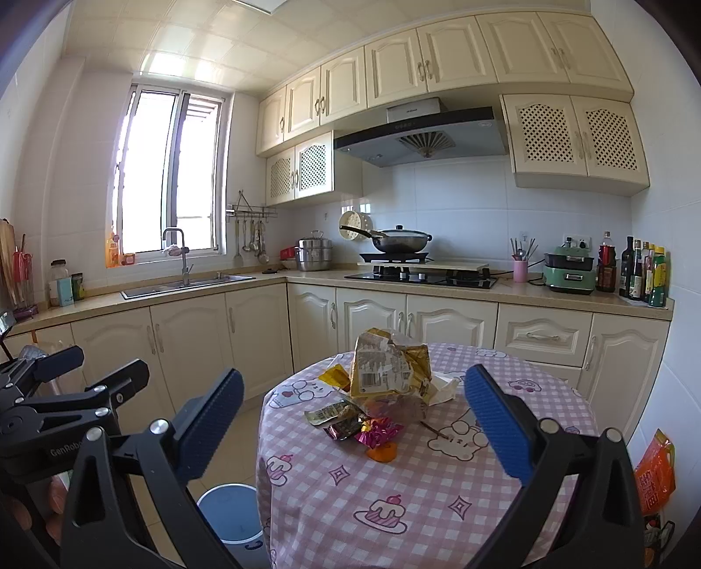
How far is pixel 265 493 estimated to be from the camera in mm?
310

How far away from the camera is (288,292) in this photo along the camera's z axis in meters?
1.643

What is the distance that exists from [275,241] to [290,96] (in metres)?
1.207

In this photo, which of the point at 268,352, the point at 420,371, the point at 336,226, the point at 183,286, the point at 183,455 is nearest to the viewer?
the point at 183,455

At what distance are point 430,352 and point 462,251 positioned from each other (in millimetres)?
1082

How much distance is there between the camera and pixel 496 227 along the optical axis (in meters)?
1.367

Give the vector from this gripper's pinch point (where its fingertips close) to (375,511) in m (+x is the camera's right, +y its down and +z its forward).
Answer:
(0.020, 0.183, 0.075)

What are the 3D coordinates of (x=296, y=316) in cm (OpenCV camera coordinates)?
(-35.6, 14.4, 163.6)

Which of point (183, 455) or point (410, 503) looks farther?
point (410, 503)

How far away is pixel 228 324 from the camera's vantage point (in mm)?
1323

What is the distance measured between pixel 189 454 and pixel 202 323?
134.3 centimetres

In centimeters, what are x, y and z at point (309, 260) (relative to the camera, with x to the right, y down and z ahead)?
(-31.6, -23.2, 190.5)

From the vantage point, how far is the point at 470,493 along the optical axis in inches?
8.28

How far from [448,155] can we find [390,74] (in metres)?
0.606

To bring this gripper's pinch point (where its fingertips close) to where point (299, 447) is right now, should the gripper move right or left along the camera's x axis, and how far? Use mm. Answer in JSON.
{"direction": "left", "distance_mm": 74}

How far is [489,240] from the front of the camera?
1.405m

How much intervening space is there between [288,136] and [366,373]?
1858mm

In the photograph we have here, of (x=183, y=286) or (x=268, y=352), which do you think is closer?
(x=183, y=286)

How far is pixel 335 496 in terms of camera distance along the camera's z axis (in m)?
0.227

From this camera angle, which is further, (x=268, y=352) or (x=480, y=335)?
(x=268, y=352)

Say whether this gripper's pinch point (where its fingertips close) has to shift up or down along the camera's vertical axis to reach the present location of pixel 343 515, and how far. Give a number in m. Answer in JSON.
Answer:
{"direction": "down", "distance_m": 0.184}

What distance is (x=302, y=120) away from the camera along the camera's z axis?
5.133 ft

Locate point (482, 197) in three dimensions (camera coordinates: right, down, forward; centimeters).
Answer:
(74.9, -55.6, 138.7)

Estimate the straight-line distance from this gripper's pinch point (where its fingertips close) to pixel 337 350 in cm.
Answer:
136.6

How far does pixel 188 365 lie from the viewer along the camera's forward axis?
44.82 inches

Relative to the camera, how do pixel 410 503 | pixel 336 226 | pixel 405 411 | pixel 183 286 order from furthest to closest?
pixel 336 226, pixel 183 286, pixel 405 411, pixel 410 503

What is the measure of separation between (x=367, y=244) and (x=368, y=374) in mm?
1633
